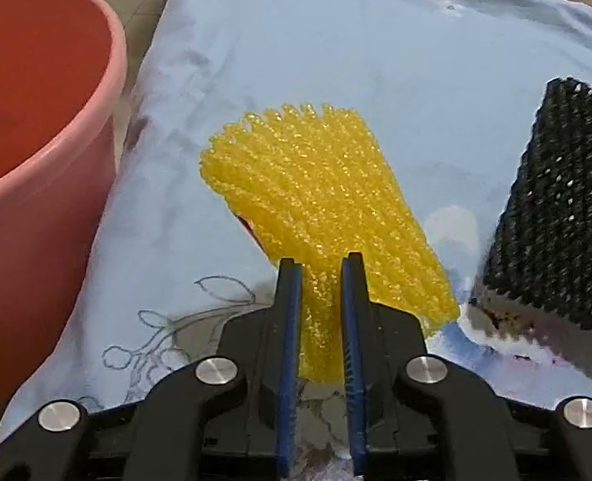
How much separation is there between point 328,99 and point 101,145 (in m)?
0.128

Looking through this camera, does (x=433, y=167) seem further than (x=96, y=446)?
Yes

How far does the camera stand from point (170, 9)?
0.997ft

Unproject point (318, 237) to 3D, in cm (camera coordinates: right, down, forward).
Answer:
(0.6, -0.1, 12.9)

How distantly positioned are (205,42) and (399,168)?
136 mm

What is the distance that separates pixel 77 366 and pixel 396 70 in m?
0.247

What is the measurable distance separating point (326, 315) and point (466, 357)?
0.084 meters

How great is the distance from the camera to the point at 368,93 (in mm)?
283

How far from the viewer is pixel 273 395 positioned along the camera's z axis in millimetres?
81

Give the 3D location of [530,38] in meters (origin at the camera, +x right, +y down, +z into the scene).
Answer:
(0.185, -0.153, 0.350)

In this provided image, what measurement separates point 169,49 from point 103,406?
20.4 cm

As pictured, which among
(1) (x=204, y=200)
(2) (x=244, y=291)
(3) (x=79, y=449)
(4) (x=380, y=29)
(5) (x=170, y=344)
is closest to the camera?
(3) (x=79, y=449)

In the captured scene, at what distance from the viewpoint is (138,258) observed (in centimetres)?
19.3

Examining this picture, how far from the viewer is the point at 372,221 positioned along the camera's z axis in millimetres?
139

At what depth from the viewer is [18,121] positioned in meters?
0.331

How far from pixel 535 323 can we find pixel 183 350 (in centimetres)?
13.8

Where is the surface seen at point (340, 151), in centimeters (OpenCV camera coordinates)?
(1.3, -2.6, 15.0)

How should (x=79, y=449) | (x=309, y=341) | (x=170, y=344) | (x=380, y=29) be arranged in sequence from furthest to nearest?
(x=380, y=29)
(x=170, y=344)
(x=309, y=341)
(x=79, y=449)

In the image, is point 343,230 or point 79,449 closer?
point 79,449

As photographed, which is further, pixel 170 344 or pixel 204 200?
pixel 204 200

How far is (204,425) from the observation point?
0.075 meters

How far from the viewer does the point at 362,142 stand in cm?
15.6

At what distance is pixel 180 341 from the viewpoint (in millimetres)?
175
